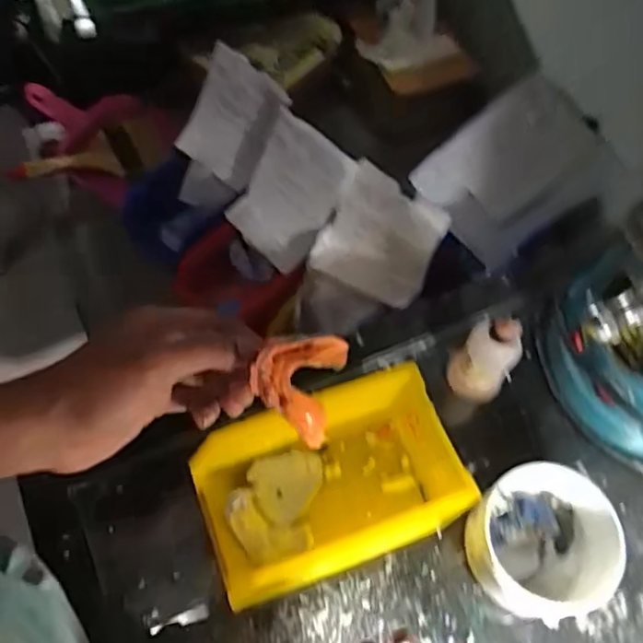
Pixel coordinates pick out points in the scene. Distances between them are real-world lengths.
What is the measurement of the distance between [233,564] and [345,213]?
355 millimetres

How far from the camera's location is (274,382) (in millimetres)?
367

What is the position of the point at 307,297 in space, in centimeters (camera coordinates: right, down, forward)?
(-1.5, -2.6, 67.8)

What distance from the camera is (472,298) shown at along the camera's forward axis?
0.574 meters

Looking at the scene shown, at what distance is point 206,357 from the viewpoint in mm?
356

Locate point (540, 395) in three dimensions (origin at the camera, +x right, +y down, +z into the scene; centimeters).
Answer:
(18.5, 6.3, 54.1)

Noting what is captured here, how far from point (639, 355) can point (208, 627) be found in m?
0.351

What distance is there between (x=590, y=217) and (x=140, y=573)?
57.4cm

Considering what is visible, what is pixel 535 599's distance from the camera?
424mm

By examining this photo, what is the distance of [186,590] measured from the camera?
450 millimetres

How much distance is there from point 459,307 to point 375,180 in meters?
0.150

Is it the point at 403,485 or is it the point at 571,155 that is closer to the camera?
the point at 403,485

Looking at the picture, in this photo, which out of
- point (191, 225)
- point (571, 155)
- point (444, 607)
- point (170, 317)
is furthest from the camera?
point (191, 225)

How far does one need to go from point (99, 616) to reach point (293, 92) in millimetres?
618

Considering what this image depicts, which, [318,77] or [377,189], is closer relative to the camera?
[377,189]

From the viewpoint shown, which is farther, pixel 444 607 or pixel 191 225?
pixel 191 225

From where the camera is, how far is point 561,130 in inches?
26.79

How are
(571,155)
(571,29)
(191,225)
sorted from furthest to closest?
(191,225) > (571,155) > (571,29)

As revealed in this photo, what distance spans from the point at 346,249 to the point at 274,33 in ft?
1.325

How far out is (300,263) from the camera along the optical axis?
68.2cm

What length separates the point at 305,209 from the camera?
670mm

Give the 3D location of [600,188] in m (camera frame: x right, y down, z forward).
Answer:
(0.300, -0.143, 0.691)

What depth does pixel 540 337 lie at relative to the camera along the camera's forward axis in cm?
55.1
